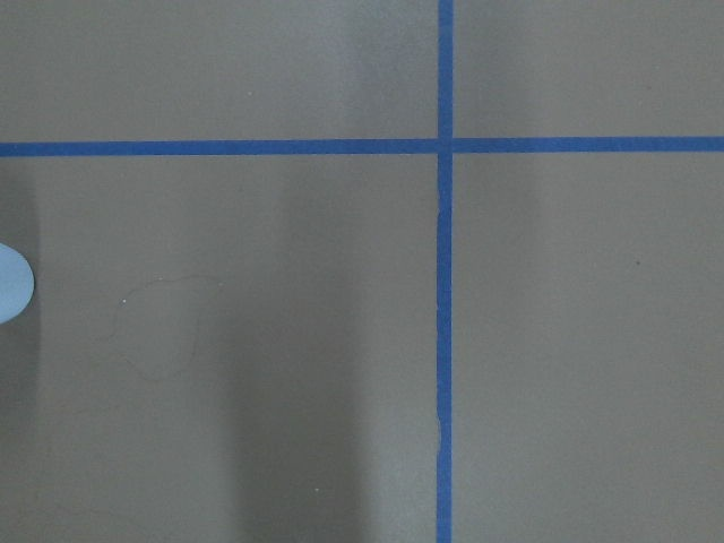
> If you stretched a string from the surface at (283, 317) straight to the surface at (310, 91), how long would it be?
A. 15.8 centimeters
B. 11.2 centimeters
A. 15.8 centimeters
> distance the surface at (708, 522) and the surface at (125, 403)
A. 40.0 centimeters
B. 8.5 centimeters
C. 3.9 centimeters
D. 18.4 centimeters
A. 40.0 centimeters
> Need depth of the surface at (192, 482) from the camera.
A. 69.2 centimeters
B. 36.2 centimeters
B. 36.2 centimeters
> What distance separates the surface at (540, 260) from the camera?
A. 19.2 centimeters
B. 34.8 centimeters
B. 34.8 centimeters
> What depth would a depth sensor at the camera report for the surface at (125, 403)?
A. 20.1 centimeters
B. 36.6 centimeters
B. 36.6 centimeters
> From the camera, how far is the surface at (708, 522)?
A. 63.1 centimeters
B. 33.8 centimeters
B. 33.8 centimeters
